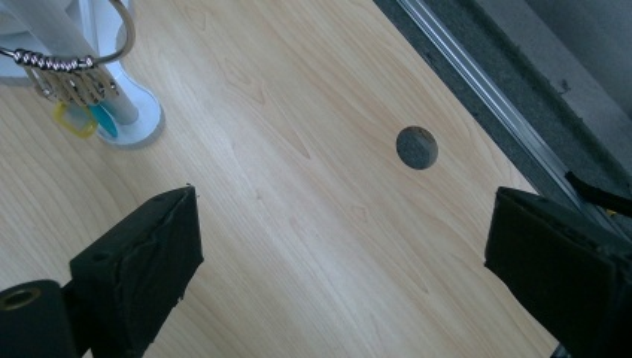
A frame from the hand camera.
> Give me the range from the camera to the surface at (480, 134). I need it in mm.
Estimated at 372 millimetres.
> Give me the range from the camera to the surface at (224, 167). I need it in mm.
Estimated at 301 millimetres.
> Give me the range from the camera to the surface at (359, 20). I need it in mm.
Estimated at 371 millimetres.
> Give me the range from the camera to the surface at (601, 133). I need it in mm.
Estimated at 1244 millimetres.
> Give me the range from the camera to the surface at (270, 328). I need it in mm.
Estimated at 280 millimetres.
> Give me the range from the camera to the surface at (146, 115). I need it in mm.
Estimated at 285 millimetres.
